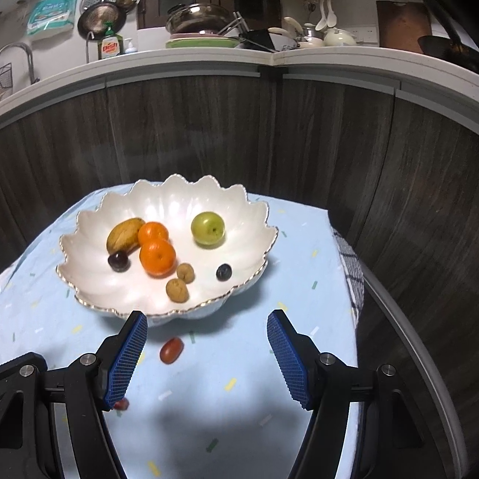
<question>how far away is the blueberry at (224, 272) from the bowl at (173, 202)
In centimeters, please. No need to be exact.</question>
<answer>18 cm</answer>
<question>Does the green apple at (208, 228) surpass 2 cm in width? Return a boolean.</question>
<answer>true</answer>
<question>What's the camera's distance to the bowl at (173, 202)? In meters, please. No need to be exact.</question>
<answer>0.39 m</answer>
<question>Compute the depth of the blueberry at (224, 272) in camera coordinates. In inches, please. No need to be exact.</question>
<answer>11 in</answer>
